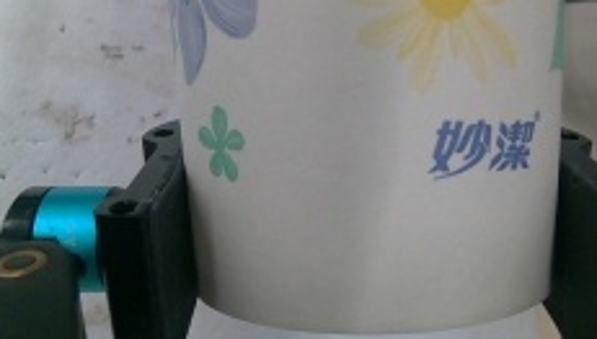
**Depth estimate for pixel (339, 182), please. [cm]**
Approximately 6.0 centimetres

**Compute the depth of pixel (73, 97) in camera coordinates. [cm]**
Approximately 20.9 centimetres

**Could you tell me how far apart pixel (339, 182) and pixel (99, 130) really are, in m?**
Approximately 0.167 metres

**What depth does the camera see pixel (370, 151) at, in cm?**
Approximately 5.9 centimetres

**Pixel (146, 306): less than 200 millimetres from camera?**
Yes

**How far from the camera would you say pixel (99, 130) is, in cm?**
Approximately 20.7 centimetres

